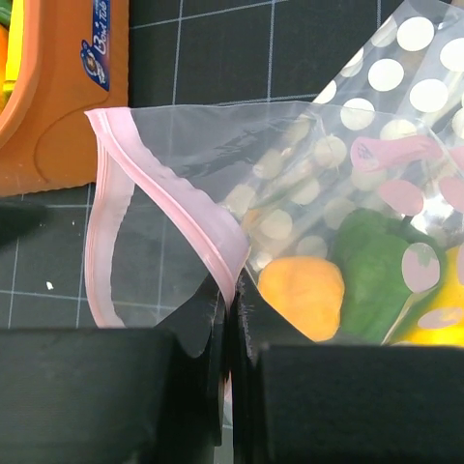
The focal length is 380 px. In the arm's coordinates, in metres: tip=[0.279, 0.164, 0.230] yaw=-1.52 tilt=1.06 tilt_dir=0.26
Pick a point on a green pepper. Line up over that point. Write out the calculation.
Green pepper: at (372, 241)
Spot straight below the gripper: (297, 283)
Offset right in the image: about 0.053 m
Offset up in the image: about 0.034 m
Image right, in the arm's axes = (cos(yaw), sin(yaw)) = (cos(-1.52), sin(-1.52)) = (0.051, -0.999)
Image up, in the arm's axes = (-sin(yaw), cos(yaw)) = (0.999, 0.051)
Move = offset right * image right + offset up * image up = 0.053 * (0.051, -0.999) + 0.034 * (0.999, 0.051) = (0.037, -0.051) m
New position = tip + move = (0.279, 0.164) + (0.037, -0.051) = (0.316, 0.113) m
Length of the move = sqrt(0.037^2 + (-0.051)^2) = 0.063 m
Lined up to begin with (within 0.02 m)? 0.063 >= 0.02, so no
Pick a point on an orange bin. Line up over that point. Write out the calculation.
Orange bin: at (39, 149)
Spot straight below the gripper: (297, 283)
Offset right in the image: about -0.204 m
Offset up in the image: about 0.108 m
Image right, in the arm's axes = (cos(yaw), sin(yaw)) = (cos(-1.52), sin(-1.52)) = (0.051, -0.999)
Image up, in the arm's axes = (-sin(yaw), cos(yaw)) = (0.999, 0.051)
Move = offset right * image right + offset up * image up = -0.204 * (0.051, -0.999) + 0.108 * (0.999, 0.051) = (0.097, 0.209) m
New position = tip + move = (0.279, 0.164) + (0.097, 0.209) = (0.376, 0.373) m
Length of the move = sqrt(0.097^2 + 0.209^2) = 0.230 m
Lined up to begin with (within 0.02 m)? 0.230 >= 0.02, so no
